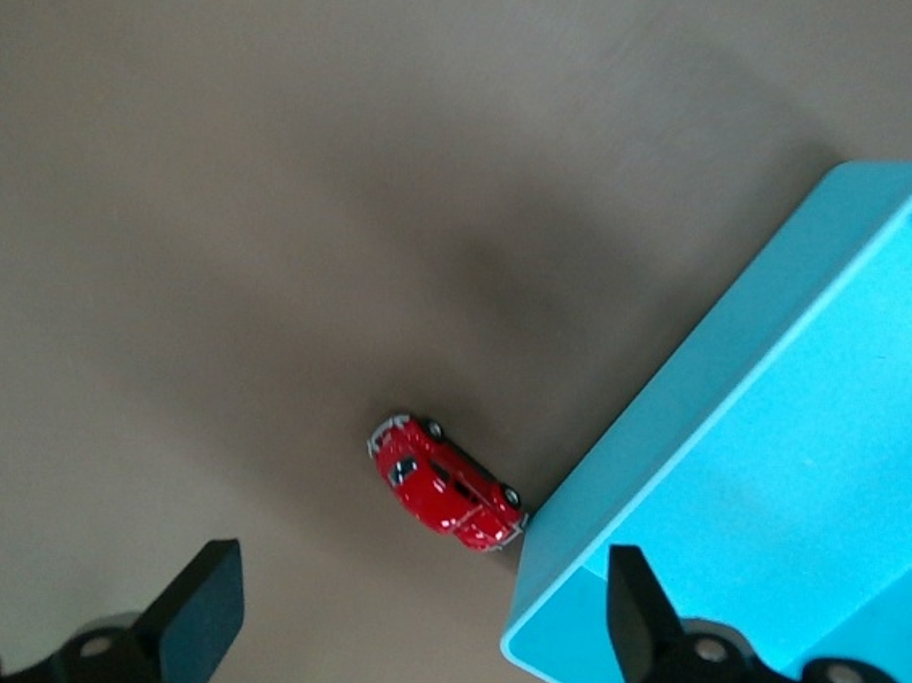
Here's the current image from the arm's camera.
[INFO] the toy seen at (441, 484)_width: 5 centimeters
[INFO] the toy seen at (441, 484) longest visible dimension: 11 centimeters
